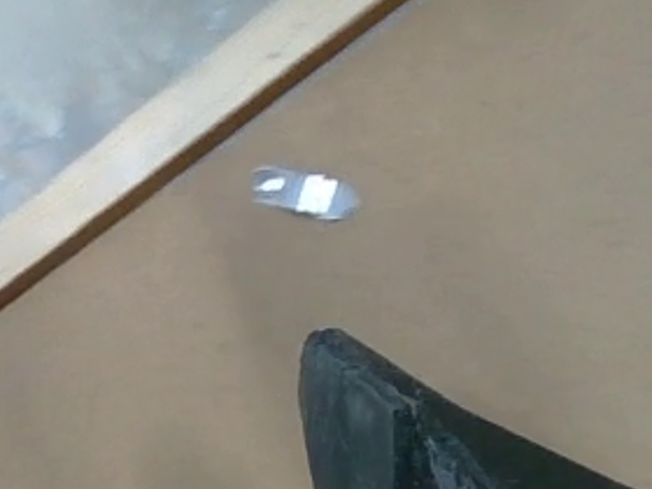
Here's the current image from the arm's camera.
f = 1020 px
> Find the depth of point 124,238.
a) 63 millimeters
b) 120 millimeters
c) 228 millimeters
c
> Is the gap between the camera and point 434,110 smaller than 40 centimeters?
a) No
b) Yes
b
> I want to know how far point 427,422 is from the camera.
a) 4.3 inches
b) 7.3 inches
a
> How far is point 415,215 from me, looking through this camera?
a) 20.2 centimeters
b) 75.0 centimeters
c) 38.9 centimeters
a
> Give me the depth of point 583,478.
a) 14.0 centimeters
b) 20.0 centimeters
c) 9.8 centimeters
c
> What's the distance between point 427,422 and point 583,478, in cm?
1.7 centimeters
